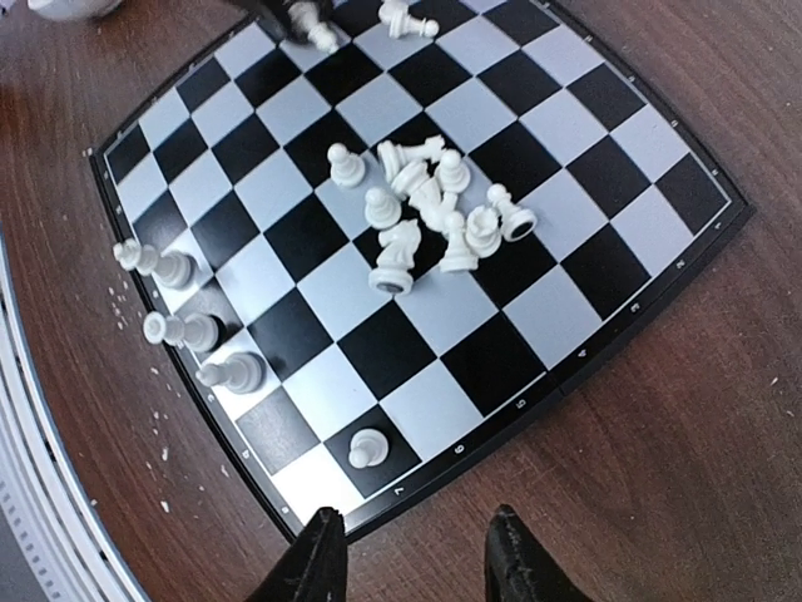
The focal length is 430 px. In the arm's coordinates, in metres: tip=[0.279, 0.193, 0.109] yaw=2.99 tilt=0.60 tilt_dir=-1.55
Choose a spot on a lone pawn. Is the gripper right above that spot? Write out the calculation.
Lone pawn: at (366, 447)
Going straight down, the gripper lands at: (435, 460)
Offset right in the image ≈ -0.027 m
Offset up in the image ≈ 0.008 m
Image right, in the arm's axes = (cos(yaw), sin(yaw)) = (cos(2.99), sin(2.99)) = (-0.989, 0.151)
Image up, in the arm's axes = (-sin(yaw), cos(yaw)) = (-0.151, -0.989)
Move = offset right × image right + offset up × image up = -0.027 × (-0.989, 0.151) + 0.008 × (-0.151, -0.989) = (0.025, -0.012) m
Target = tip + move = (0.279, 0.193) + (0.025, -0.012) = (0.304, 0.181) m
Length of the move = √(0.025² + (-0.012)²) = 0.028 m
Lined up (within 0.02 m)? 0.028 ≥ 0.02, so no
